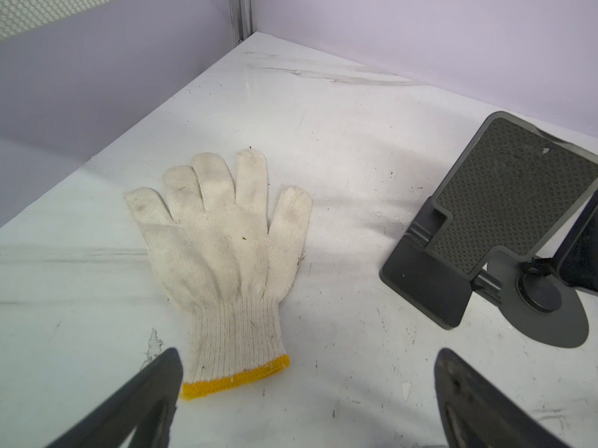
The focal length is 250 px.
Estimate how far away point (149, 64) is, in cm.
34.1
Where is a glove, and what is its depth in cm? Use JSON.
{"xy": [221, 247], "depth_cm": 21.1}
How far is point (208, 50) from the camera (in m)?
0.432
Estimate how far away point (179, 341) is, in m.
0.176
